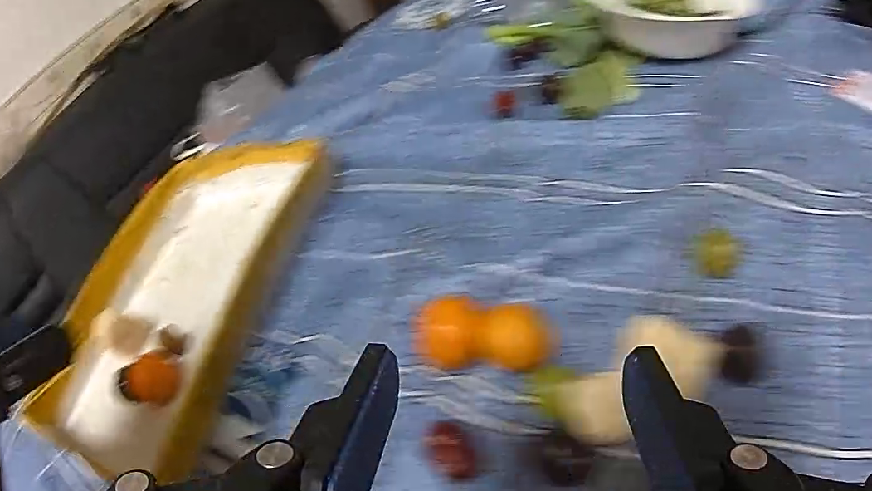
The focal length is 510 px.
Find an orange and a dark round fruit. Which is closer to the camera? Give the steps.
Orange: pixel (448, 322), depth: about 22.8 cm
Dark round fruit: pixel (453, 454), depth: about 19.4 cm
Comparison: 19.4 < 22.8
Answer: dark round fruit
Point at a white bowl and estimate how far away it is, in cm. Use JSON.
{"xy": [733, 0], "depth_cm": 38.5}
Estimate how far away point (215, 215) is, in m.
0.42
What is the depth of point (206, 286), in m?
0.35
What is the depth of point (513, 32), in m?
0.50
